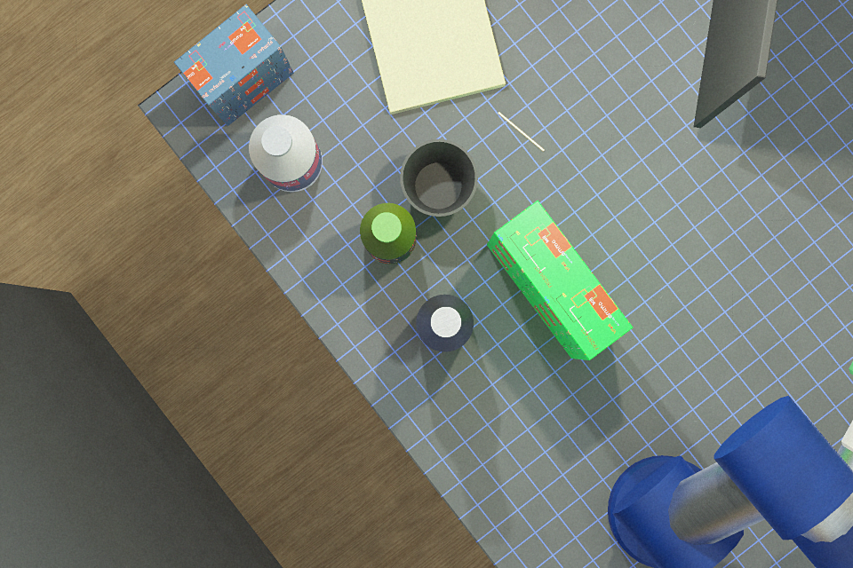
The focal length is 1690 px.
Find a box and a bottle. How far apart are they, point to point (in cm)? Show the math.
Box: pixel (235, 65), depth ≈ 173.3 cm
Bottle: pixel (285, 153), depth ≈ 170.6 cm
Offset in the image plane ≈ 10.7 cm
Depth offset = 173.3 - 170.6 = 2.7 cm
Total distance = √(offset in the image plane² + depth offset²) = √(10.7² + 2.7²) = 11.0 cm
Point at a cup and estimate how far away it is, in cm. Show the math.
Position in the image: (439, 177)
Edge pixels: (400, 177), (477, 177)
Apparent span = 477 - 400 = 77 px
Actual span ≈ 8.3 cm
Distance = focal length × actual span / apparent span = 1690 × 8.3 / 77 = 182.2 cm
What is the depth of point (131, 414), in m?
2.502
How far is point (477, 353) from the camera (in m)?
1.894
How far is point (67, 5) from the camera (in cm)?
278.1
